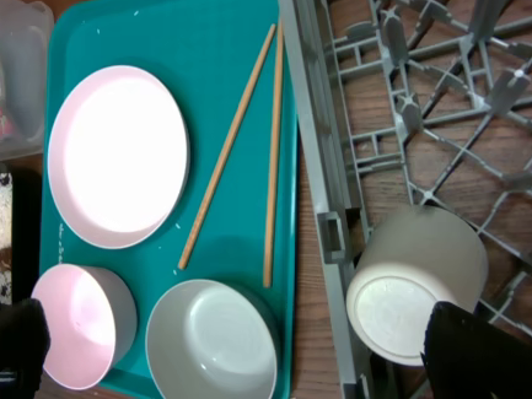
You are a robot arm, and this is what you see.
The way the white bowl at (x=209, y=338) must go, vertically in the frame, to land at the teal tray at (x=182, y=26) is up.
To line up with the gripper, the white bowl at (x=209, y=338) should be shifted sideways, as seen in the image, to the right.
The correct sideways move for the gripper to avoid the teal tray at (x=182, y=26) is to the right.
